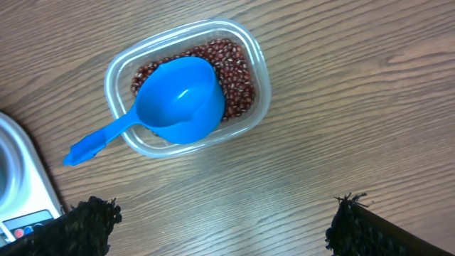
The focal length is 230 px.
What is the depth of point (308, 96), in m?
0.30
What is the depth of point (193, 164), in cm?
31.9
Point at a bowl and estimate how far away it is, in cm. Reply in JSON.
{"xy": [168, 43], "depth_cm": 22.7}
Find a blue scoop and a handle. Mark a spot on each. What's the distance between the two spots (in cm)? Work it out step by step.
Blue scoop: pixel (178, 107), depth: about 26.7 cm
Handle: pixel (94, 142), depth: about 22.3 cm
Offset across the image: about 8.2 cm
Depth offset = 26.7 - 22.3 = 4.4 cm
Distance = sqrt(offset across the image^2 + depth offset^2) = sqrt(8.2^2 + 4.4^2) = 9.3 cm
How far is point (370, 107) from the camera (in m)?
0.30
